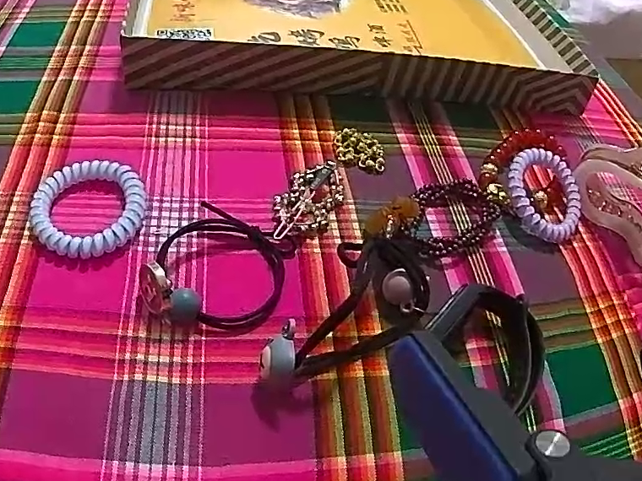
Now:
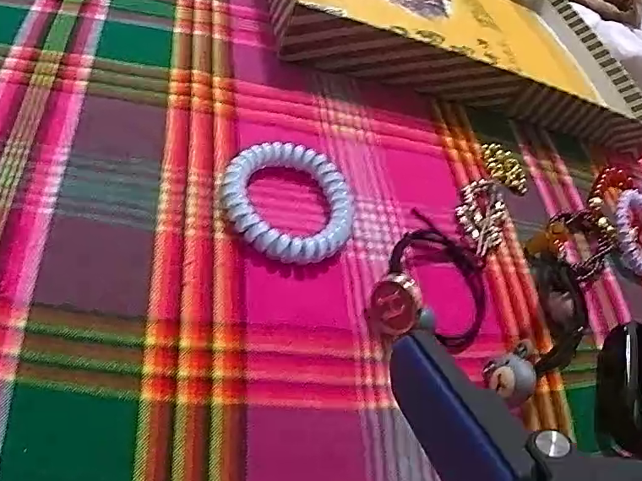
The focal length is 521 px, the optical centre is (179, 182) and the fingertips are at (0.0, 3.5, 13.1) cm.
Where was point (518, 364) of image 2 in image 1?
[279, 344]
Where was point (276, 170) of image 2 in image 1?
[88, 184]
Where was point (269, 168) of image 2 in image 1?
[81, 183]
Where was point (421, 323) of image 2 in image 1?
[179, 306]
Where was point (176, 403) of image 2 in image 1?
out of view
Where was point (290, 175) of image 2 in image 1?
[101, 186]
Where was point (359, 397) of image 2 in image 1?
[115, 370]
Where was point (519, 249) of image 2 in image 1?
[358, 229]
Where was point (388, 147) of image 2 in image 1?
[214, 149]
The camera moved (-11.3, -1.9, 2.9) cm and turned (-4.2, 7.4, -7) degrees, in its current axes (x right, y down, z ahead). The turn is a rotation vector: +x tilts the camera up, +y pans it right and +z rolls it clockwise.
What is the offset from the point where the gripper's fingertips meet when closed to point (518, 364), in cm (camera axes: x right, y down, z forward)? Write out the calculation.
Same point in image 1: (279, 344)
Lens distortion: too large to triangulate
Depth ≈ 14.4 cm
Right of the camera ≈ 11.7 cm
Down from the camera ≈ 6.3 cm
From the fingertips = (right, down, depth) − fingertips = (11.7, 6.3, 14.4) − (0.0, 3.5, 13.1) = (11.7, 2.8, 1.3) cm
Between the fingers? no
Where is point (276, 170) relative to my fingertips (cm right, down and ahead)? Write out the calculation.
Same point in image 1: (88, 184)
Lens distortion: small
Corrected for the turn = (88, 184) rotated by (4.2, -7.4, 7) degrees = (19, 130)
Shift in x = 19 − 276 = -257 px
Pixels from centre = 19 − 179 = -160 px
Depth = (focal length × move right − pixels from centre × move ahead) ÷ shift = (521 × (-11.3) − (-160) × 2.9) ÷ (-257) = (-5887.3 − (-464)) ÷ (-257) = -5423.3 ÷ (-257) = 21.1 cm
Right of the camera = (x − centre x) × depth ÷ focal length = (276 − 179) × 21.1 ÷ 521 = 3.9 cm
Down from the camera = (y − centre y) × depth ÷ focal length = (170 − 182) × 21.1 ÷ 521 = -0.5 cm
From the fingertips = (right, down, depth) − fingertips = (3.9, -0.5, 21.1) − (0.0, 3.5, 13.1) = (3.9, -4.0, 8.0) cm
Between the fingers? no
